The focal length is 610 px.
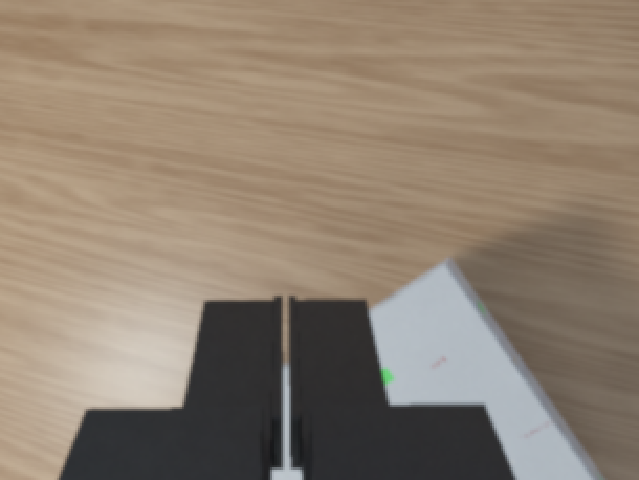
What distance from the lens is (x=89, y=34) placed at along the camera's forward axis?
0.270m

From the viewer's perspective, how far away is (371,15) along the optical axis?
0.241 metres

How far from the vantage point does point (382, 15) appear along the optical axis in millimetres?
240

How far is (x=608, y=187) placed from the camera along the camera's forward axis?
0.731ft

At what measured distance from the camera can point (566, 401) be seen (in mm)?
226
